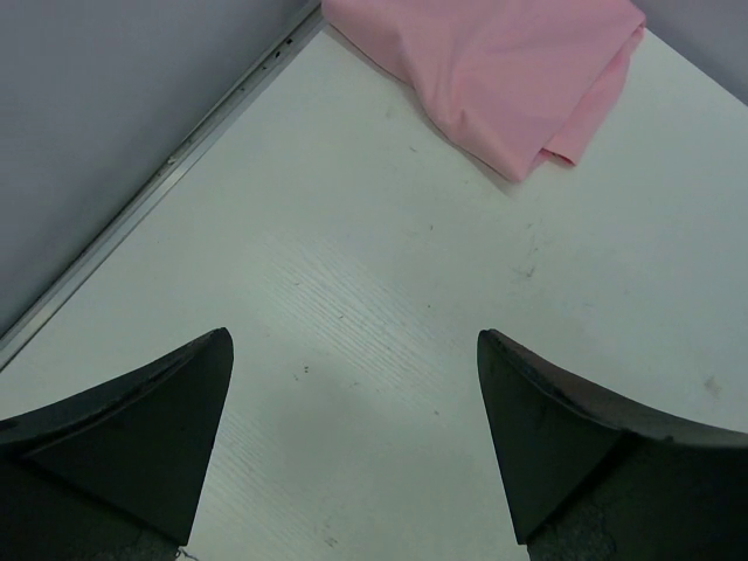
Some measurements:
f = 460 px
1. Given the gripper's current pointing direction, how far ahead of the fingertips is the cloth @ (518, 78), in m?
0.317 meters
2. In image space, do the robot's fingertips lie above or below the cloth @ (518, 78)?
below
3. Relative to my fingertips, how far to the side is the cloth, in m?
right 0.130 meters
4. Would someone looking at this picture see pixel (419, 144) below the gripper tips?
no
